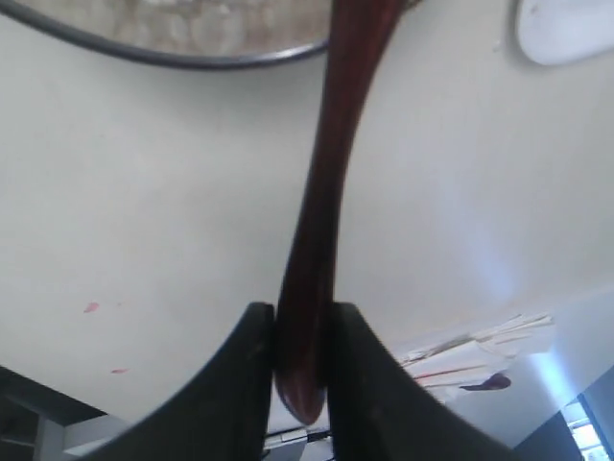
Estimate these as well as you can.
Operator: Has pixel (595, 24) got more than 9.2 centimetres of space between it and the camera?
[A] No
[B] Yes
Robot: B
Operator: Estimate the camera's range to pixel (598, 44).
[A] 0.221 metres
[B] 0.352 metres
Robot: A
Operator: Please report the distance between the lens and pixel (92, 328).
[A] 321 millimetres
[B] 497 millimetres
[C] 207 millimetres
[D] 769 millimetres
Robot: A
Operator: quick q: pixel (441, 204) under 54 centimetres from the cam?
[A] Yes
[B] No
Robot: A
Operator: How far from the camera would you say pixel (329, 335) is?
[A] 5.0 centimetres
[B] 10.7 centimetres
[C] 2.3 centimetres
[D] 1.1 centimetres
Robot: B
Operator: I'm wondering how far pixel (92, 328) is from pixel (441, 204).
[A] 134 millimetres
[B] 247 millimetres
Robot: B
